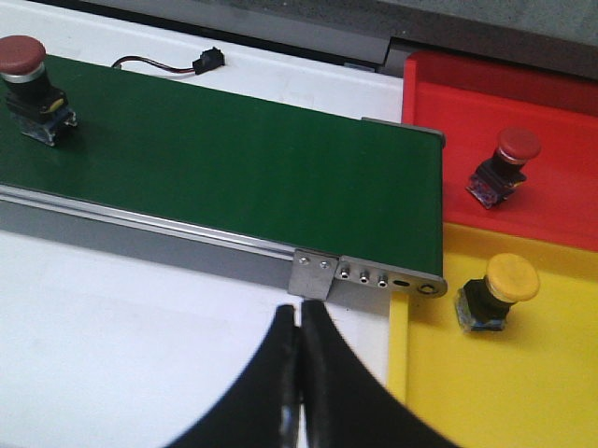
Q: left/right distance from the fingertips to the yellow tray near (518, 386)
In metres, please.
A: right: 0.166 m
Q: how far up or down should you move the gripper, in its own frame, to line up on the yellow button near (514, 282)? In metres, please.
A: down: 0.090 m
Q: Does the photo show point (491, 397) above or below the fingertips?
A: below
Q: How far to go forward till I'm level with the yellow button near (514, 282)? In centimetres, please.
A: 19.3 cm
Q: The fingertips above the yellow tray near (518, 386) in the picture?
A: yep
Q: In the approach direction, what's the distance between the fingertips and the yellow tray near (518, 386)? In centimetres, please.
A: 19.1 cm
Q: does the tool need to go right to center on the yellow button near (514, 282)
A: yep
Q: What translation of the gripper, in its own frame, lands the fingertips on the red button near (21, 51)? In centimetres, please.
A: left: 19.2 cm / up: 6.3 cm / forward: 23.6 cm
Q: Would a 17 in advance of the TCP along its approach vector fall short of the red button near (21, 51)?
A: nope
